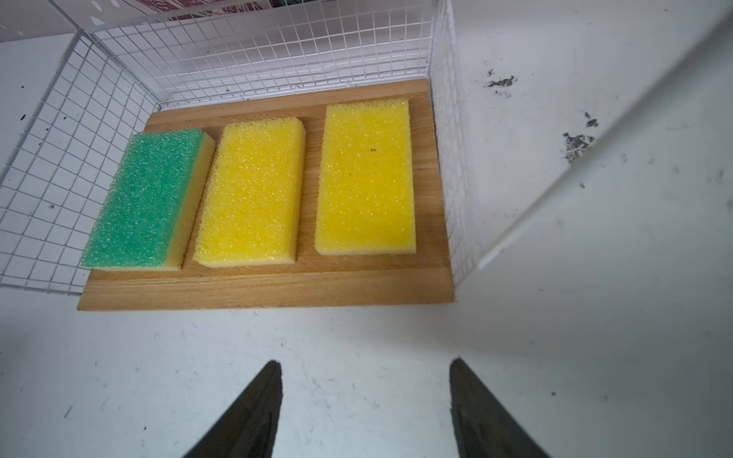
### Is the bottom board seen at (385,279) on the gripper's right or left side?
Right

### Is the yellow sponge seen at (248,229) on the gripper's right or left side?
Left

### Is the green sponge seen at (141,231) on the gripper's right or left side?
Left

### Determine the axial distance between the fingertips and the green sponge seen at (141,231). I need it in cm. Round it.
12 cm

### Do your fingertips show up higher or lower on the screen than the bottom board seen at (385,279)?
Lower

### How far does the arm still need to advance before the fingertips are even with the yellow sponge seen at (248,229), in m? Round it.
0.11 m

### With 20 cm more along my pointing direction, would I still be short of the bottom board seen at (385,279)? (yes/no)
No

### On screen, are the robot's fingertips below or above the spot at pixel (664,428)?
Above

